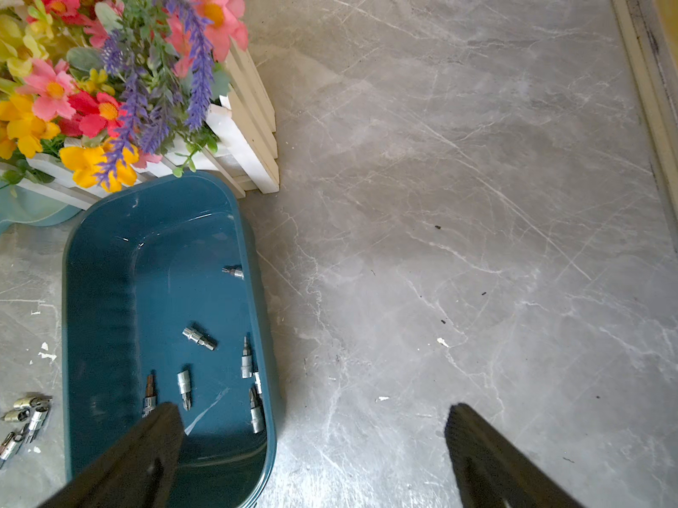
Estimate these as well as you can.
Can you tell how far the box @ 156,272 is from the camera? 30.2 centimeters
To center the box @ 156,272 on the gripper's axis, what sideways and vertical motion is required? 16.3 centimeters left, 6.3 centimeters down
